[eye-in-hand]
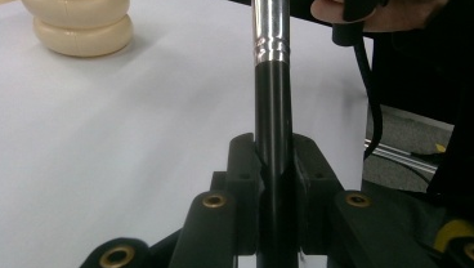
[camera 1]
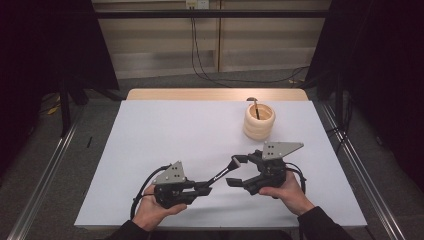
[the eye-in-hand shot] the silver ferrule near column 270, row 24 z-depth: 85 mm
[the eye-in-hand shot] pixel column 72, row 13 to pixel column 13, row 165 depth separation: 77 mm
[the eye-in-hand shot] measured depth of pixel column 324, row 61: 391 mm
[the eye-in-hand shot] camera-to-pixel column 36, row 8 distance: 281 mm
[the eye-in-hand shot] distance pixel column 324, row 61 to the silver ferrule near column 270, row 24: 334 mm
